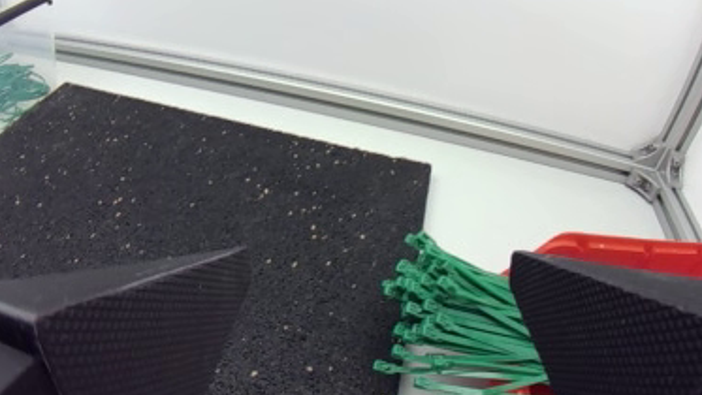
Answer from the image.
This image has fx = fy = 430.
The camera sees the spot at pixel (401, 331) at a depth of 28.1 cm.
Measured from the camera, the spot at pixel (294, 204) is 45.1 cm away.
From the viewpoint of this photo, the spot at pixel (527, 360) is 26.9 cm away.
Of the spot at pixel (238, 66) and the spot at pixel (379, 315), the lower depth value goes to the spot at pixel (379, 315).
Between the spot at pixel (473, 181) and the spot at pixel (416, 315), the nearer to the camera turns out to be the spot at pixel (416, 315).
